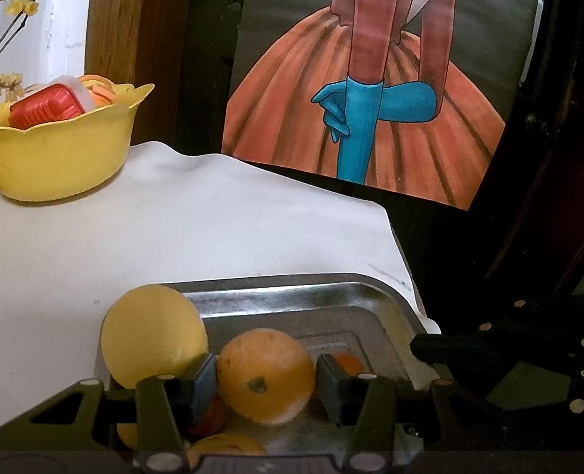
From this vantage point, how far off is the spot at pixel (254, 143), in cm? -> About 68.6 centimetres.
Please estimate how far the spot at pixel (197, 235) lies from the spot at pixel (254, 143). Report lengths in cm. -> About 43.0 centimetres.
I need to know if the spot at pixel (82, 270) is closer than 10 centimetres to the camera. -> No.
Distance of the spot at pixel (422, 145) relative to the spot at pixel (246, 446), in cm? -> ~70.6 centimetres
